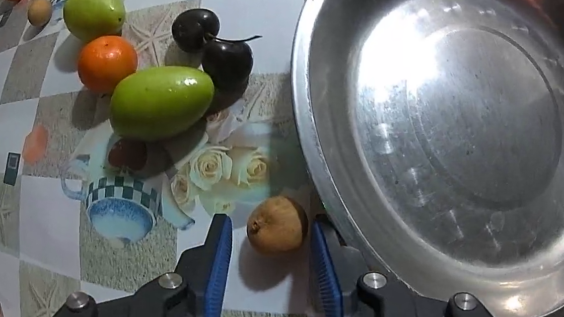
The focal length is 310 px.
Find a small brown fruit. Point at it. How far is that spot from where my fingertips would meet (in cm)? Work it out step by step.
Where the fingertips would meet: at (270, 229), depth ~ 12.9 cm
Small brown fruit: at (277, 225), depth ~ 12.0 cm
Ahead = object depth - fingertip depth = 12.0 - 12.9 = -0.9 cm
Right of the fingertips ~ 0.3 cm
Down from the fingertips ~ -0.4 cm
Straight-line distance = sqrt(ahead**2 + right**2 + down**2) = sqrt((-0.9)**2 + 0.3**2 + (-0.4)**2) = 1.0 cm
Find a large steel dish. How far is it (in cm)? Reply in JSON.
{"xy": [461, 120], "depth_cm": 14.2}
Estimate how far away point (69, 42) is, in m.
0.198
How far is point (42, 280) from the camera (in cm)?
15.1
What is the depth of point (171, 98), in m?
0.135
